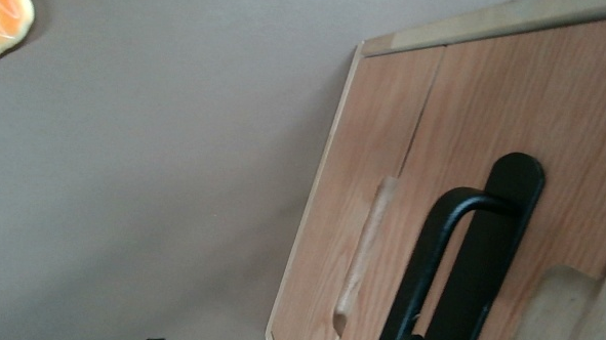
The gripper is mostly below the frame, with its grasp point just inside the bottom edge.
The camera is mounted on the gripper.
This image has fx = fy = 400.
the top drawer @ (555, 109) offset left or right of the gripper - 11.0 cm to the right
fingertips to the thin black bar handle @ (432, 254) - 6.7 cm
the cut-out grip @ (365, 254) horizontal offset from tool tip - 4.9 cm to the right
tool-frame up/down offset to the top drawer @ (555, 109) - 8.7 cm up
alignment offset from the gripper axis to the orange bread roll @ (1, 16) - 21.4 cm to the left and 16.1 cm up
